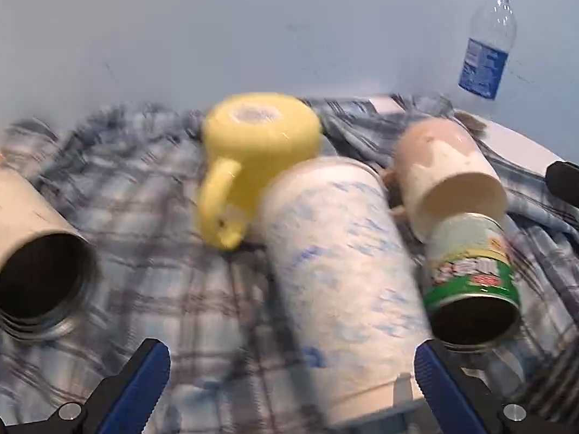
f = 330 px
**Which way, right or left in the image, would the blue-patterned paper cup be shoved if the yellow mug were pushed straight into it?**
Right

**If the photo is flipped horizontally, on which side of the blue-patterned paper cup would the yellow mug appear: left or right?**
Right

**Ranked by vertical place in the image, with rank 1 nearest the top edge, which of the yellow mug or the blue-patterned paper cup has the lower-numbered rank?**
The yellow mug

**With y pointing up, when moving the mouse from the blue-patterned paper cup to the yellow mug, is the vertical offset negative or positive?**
Positive

